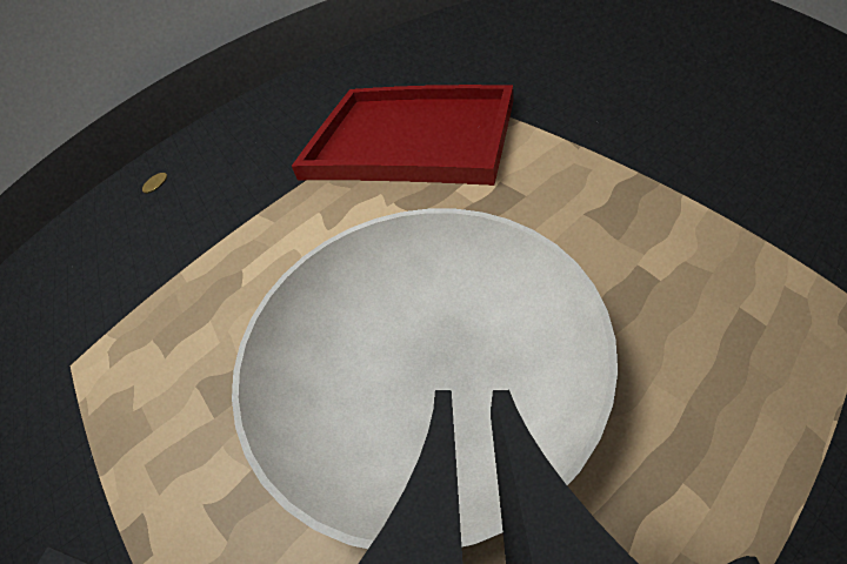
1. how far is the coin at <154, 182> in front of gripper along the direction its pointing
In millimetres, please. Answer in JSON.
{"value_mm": 266}
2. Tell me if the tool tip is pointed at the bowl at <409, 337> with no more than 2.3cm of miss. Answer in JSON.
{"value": false}
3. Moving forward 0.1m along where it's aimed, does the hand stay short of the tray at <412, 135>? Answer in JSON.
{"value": true}
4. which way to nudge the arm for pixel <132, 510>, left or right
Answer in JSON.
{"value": "left"}
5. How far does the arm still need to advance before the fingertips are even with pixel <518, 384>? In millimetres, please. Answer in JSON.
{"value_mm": 73}
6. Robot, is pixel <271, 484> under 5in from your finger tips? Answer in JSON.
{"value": true}
